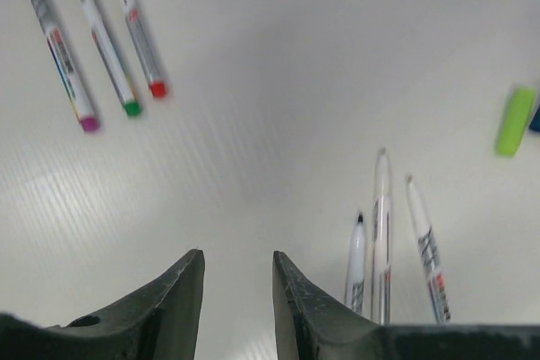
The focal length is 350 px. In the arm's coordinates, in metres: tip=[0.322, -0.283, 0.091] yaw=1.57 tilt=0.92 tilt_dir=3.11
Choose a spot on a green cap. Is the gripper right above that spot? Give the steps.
Green cap: at (517, 114)
Where the gripper would land: (253, 253)
Gap right in the image: about 0.167 m
Gap up in the image: about 0.087 m
Image right, in the arm's axes = (cos(yaw), sin(yaw)) = (cos(1.57), sin(1.57)) = (0.001, 1.000)
Image up, in the arm's axes = (-sin(yaw), cos(yaw)) = (-1.000, 0.001)
Move = gap right * image right + gap up * image up = 0.167 * (0.001, 1.000) + 0.087 * (-1.000, 0.001) = (-0.087, 0.167) m
New position = tip + move = (0.322, -0.283) + (-0.087, 0.167) = (0.235, -0.116) m
Length of the move = sqrt((-0.087)^2 + 0.167^2) = 0.188 m
Lined up (within 0.02 m)? 0.188 >= 0.02, so no
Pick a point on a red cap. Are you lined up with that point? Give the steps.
Red cap: at (158, 89)
Where the gripper would land: (253, 253)
Gap right in the image: about -0.059 m
Gap up in the image: about 0.104 m
Image right, in the arm's axes = (cos(yaw), sin(yaw)) = (cos(1.57), sin(1.57)) = (0.001, 1.000)
Image up, in the arm's axes = (-sin(yaw), cos(yaw)) = (-1.000, 0.001)
Move = gap right * image right + gap up * image up = -0.059 * (0.001, 1.000) + 0.104 * (-1.000, 0.001) = (-0.104, -0.059) m
New position = tip + move = (0.322, -0.283) + (-0.104, -0.059) = (0.218, -0.342) m
Length of the move = sqrt((-0.104)^2 + (-0.059)^2) = 0.120 m
Lined up (within 0.02 m)? 0.120 >= 0.02, so no
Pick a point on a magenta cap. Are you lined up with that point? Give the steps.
Magenta cap: at (90, 124)
Where the gripper would land: (253, 253)
Gap right in the image: about -0.101 m
Gap up in the image: about 0.081 m
Image right, in the arm's axes = (cos(yaw), sin(yaw)) = (cos(1.57), sin(1.57)) = (0.001, 1.000)
Image up, in the arm's axes = (-sin(yaw), cos(yaw)) = (-1.000, 0.001)
Move = gap right * image right + gap up * image up = -0.101 * (0.001, 1.000) + 0.081 * (-1.000, 0.001) = (-0.081, -0.101) m
New position = tip + move = (0.322, -0.283) + (-0.081, -0.101) = (0.241, -0.384) m
Length of the move = sqrt((-0.081)^2 + (-0.101)^2) = 0.129 m
Lined up (within 0.02 m)? 0.129 >= 0.02, so no
